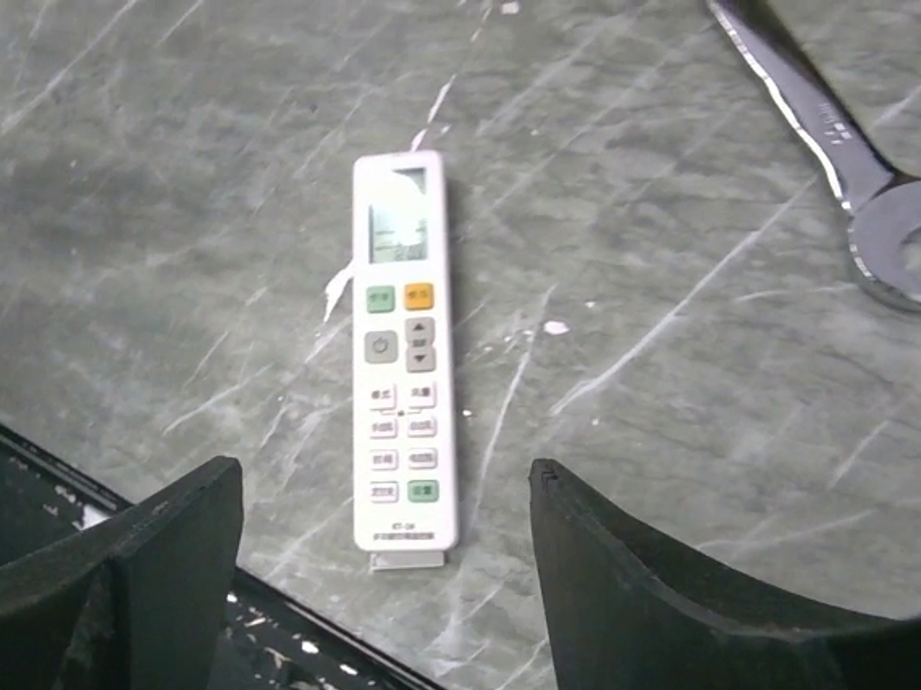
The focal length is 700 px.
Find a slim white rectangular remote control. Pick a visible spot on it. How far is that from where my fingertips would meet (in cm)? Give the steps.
Where the fingertips would meet: pixel (381, 472), depth ≈ 14.9 cm
Slim white rectangular remote control: pixel (403, 294), depth ≈ 25.5 cm
Forward = object depth - fingertip depth = 25.5 - 14.9 = 10.6 cm
Right of the fingertips ≈ 0.4 cm
Down from the fingertips ≈ -5.1 cm
Total distance = √(forward² + right² + down²) = √(10.6² + 0.4² + (-5.1)²) = 11.8 cm
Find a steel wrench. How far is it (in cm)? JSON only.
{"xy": [897, 202], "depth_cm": 24.0}
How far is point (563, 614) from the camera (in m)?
0.115
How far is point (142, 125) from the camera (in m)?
0.321
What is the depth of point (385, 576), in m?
0.255
